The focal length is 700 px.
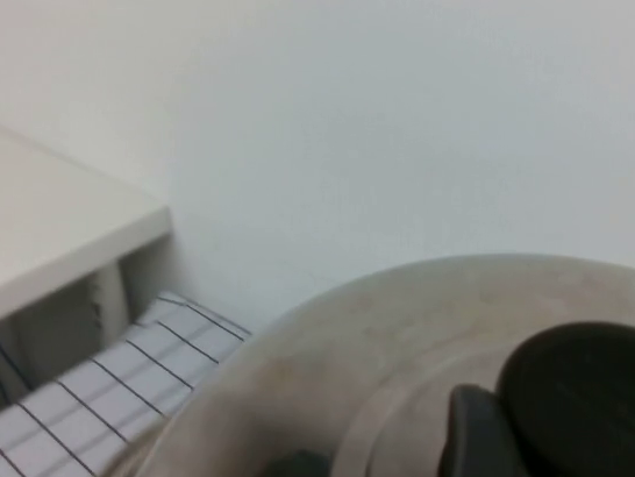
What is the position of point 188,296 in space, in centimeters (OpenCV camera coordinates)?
(-15.1, 6.8, 83.1)

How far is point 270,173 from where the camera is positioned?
0.644m

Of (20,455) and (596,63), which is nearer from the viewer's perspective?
(596,63)

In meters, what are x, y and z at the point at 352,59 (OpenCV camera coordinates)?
(0.026, -0.133, 0.528)

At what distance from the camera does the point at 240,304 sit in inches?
30.15

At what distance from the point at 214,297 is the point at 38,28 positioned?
35.4cm

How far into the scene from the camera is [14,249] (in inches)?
27.81

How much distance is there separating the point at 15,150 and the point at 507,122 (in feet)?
2.163

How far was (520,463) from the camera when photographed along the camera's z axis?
0.292 feet

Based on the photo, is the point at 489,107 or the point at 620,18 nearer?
the point at 620,18

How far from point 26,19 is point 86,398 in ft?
1.432

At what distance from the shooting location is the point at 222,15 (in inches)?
23.53

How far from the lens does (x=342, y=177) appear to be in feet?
1.927

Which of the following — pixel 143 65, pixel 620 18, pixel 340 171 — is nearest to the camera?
pixel 620 18

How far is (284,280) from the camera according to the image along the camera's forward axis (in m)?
0.700

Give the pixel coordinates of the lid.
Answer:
[342, 372]

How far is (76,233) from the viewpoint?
0.732 metres

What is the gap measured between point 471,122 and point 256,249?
29.3cm
